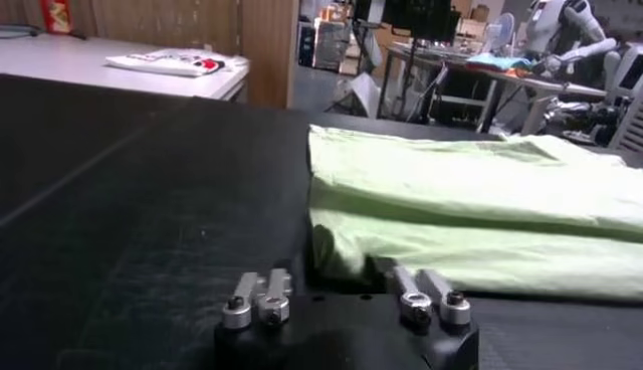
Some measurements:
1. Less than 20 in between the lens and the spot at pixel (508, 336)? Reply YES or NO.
YES
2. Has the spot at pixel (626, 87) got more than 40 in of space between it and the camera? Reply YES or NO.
YES
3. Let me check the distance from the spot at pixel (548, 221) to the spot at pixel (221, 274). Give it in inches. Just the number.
11.5
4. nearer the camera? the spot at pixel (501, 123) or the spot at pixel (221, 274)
spot at pixel (221, 274)
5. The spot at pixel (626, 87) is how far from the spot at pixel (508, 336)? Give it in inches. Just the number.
82.4
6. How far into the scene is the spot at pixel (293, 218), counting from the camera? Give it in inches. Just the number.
11.1
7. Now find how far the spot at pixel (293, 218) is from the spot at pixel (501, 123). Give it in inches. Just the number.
133.6
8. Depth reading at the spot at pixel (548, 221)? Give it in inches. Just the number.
12.0
